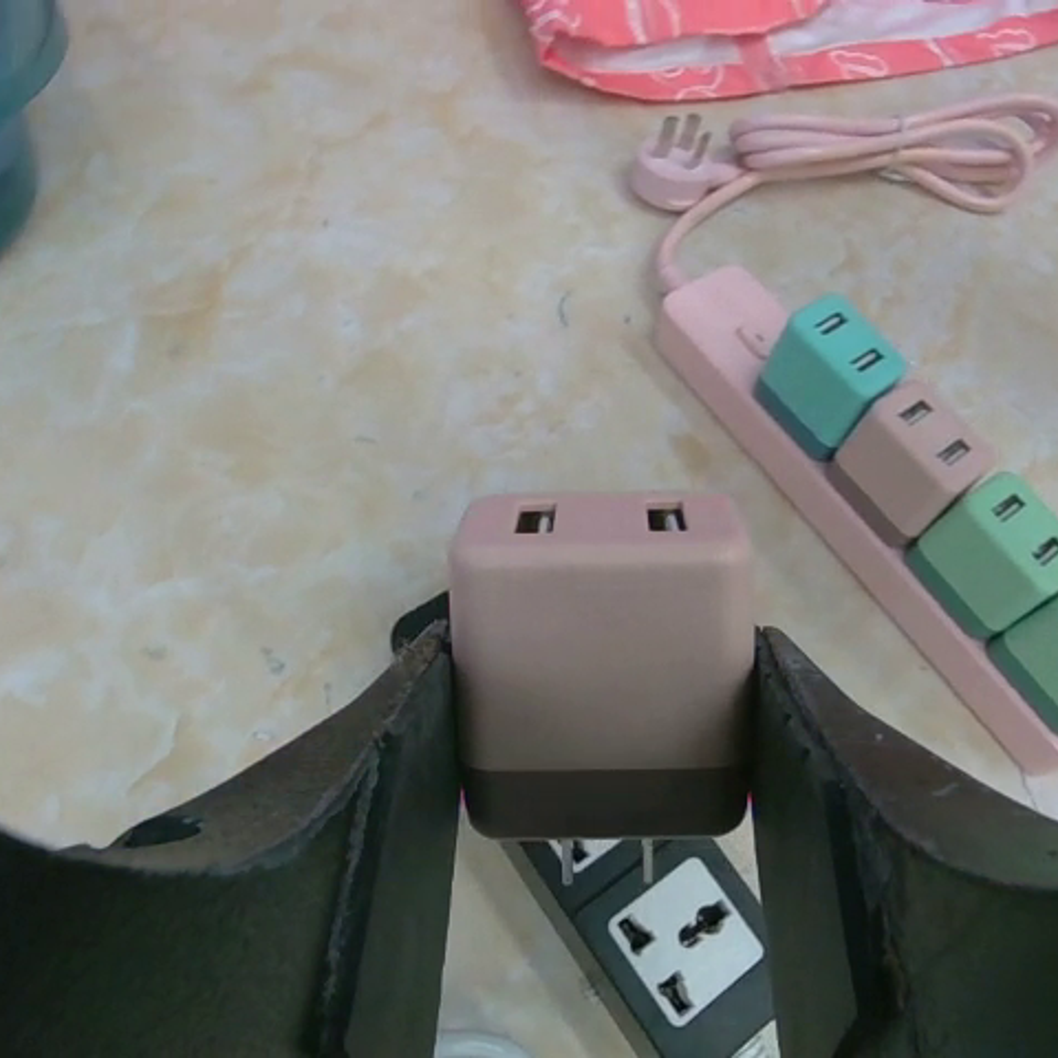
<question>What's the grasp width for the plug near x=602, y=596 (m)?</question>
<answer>about 0.038 m</answer>
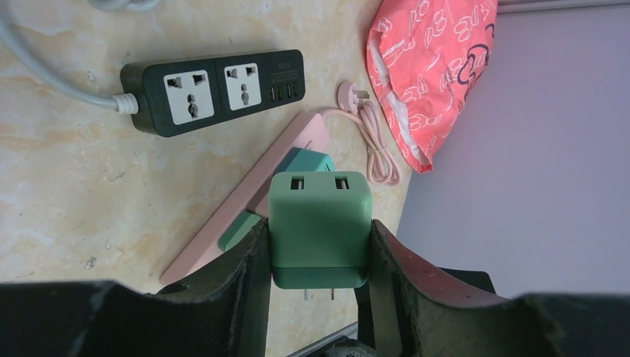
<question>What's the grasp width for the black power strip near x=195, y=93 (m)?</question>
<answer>about 0.048 m</answer>
